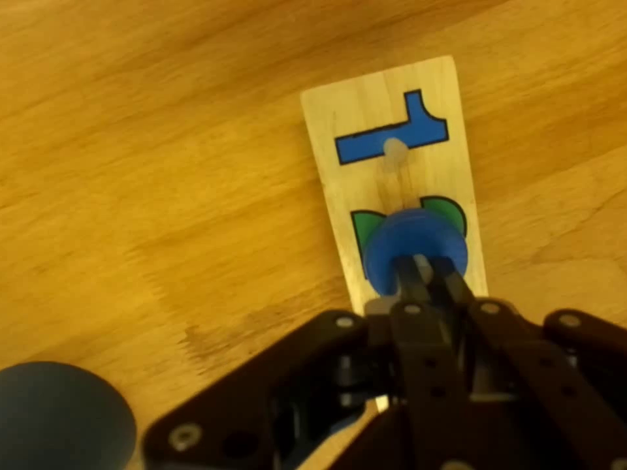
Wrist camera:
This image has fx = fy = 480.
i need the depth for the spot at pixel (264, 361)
About 10.4 centimetres.

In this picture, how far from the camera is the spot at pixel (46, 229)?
About 20.8 centimetres.

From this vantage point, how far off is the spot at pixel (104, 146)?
About 19.8 centimetres.

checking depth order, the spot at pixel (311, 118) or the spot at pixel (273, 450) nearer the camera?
The spot at pixel (273, 450).

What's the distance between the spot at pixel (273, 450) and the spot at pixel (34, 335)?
About 17.8 centimetres.

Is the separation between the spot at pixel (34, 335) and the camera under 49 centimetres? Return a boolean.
True

